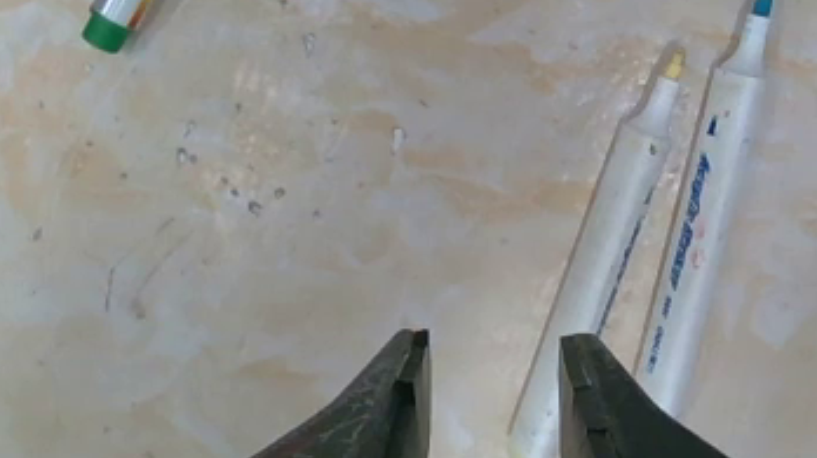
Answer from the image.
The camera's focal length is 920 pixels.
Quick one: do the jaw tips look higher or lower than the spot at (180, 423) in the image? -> higher
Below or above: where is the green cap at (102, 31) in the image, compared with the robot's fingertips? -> above
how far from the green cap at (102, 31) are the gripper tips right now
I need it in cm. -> approx. 12.3 cm
